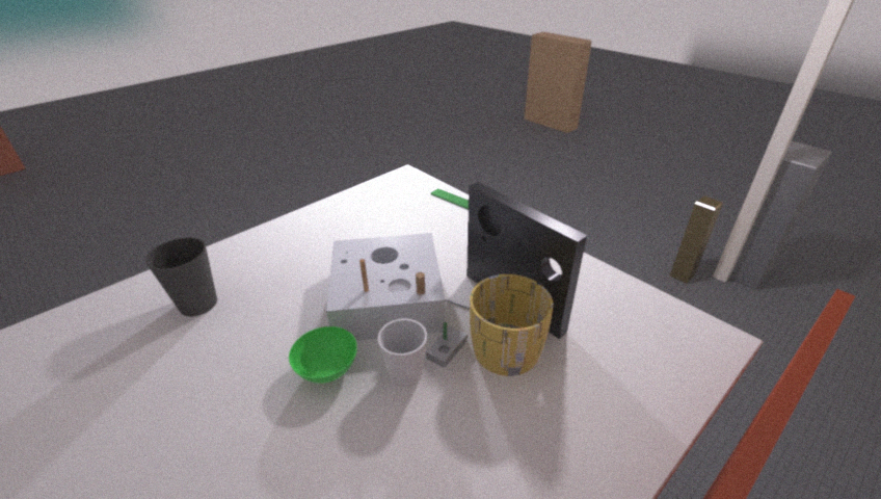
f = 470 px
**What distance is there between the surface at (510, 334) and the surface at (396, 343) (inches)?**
7 inches.

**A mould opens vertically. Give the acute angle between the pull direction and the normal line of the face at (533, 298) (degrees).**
88 deg.

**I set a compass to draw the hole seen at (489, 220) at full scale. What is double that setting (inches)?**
2 inches.

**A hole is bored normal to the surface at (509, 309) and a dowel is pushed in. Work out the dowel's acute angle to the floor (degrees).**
6 deg.

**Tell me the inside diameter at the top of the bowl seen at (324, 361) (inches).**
4 inches.

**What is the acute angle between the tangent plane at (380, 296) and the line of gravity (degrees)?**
90 deg.

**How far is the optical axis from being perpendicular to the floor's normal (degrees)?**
36 deg.

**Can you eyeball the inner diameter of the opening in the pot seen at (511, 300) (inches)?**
4 inches.

